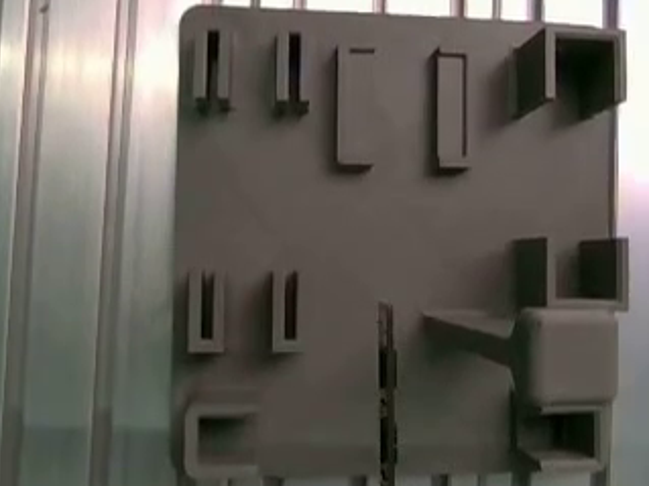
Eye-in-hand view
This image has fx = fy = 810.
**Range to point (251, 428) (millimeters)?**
363 mm, roughly.

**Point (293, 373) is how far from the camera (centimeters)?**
It's 37.3 cm away.

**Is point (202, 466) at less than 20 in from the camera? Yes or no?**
Yes

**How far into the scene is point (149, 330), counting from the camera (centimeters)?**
About 37.2 cm.

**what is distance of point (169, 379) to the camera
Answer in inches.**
Maybe 14.6 in.

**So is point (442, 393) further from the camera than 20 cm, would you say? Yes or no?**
Yes

